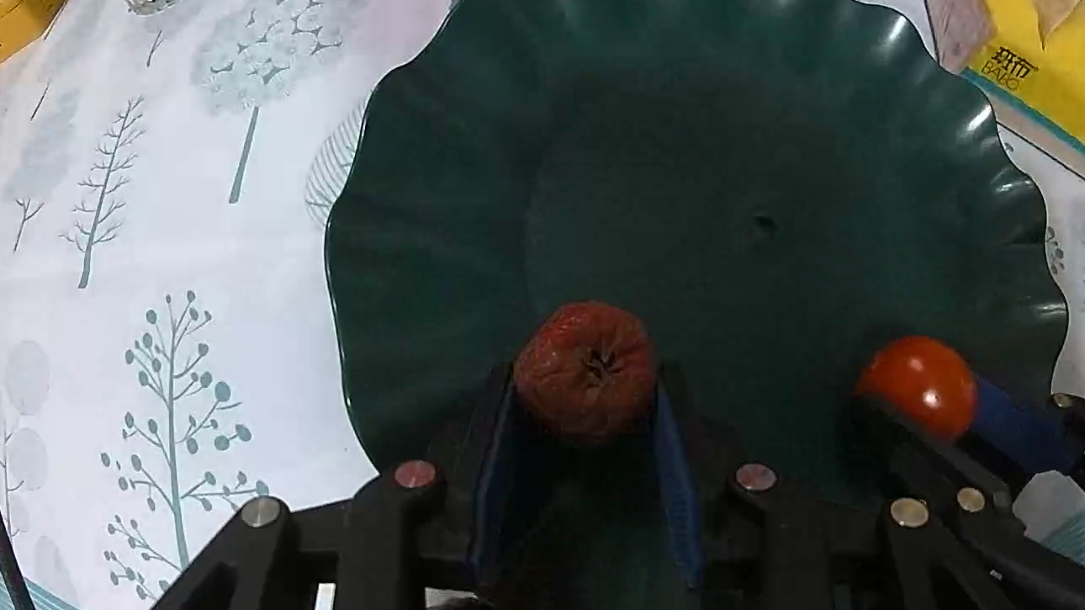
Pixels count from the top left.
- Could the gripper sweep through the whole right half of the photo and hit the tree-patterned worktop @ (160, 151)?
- No
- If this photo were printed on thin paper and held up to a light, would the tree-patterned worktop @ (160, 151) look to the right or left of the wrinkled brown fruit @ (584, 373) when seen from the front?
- Left
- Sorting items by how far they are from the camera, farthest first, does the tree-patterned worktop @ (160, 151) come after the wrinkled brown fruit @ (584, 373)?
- No
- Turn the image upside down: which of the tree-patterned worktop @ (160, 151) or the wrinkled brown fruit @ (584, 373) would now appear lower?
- The tree-patterned worktop
